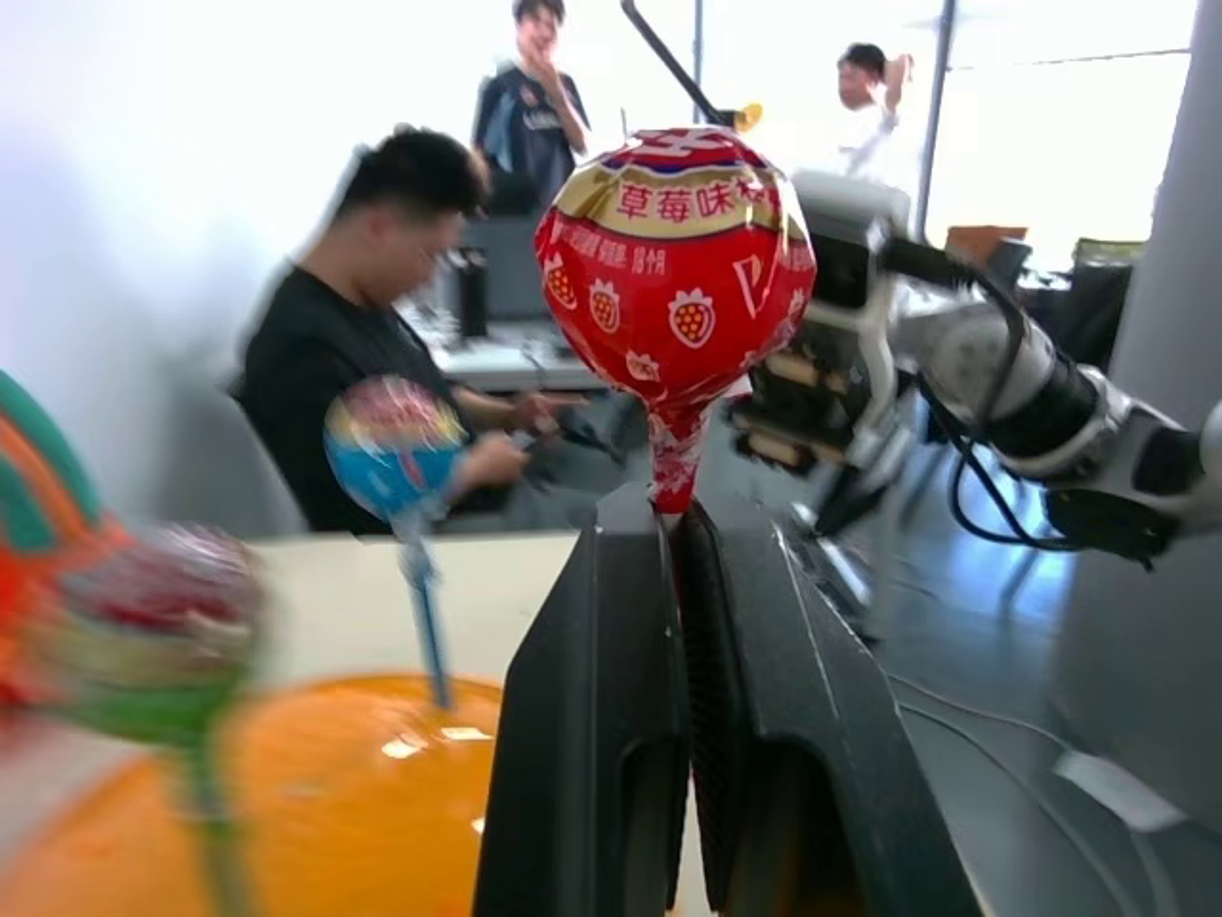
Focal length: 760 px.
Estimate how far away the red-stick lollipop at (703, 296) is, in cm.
8.8
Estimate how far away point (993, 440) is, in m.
0.390
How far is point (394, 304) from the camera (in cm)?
107.1
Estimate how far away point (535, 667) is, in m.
0.066
